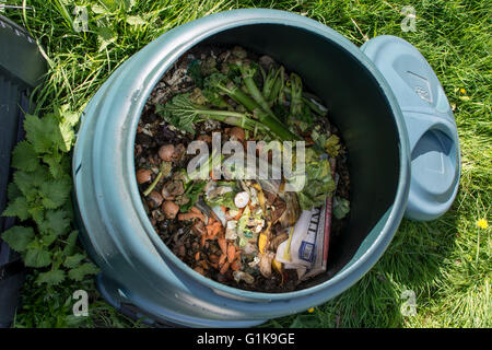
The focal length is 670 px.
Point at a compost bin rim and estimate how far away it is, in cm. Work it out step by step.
Pixel: (139, 101)
Edges: (113, 74), (391, 235)
Span in pixels = sqrt((391 - 113)^2 + (235 - 74)^2) = 321 px
True span ≈ 60.5 cm
Distance from the camera = focal length * true span / span in pixels = 670 * 60.5 / 321 = 126.3 cm
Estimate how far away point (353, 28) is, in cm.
171.5
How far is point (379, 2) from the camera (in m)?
1.698
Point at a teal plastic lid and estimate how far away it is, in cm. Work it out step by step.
Pixel: (422, 125)
Edges: (398, 37), (444, 212)
Span in pixels = sqrt((444 - 398)^2 + (212 - 37)^2) = 181 px
True span ≈ 43.0 cm
Distance from the camera = focal length * true span / span in pixels = 670 * 43.0 / 181 = 159.2 cm
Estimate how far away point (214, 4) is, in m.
1.600
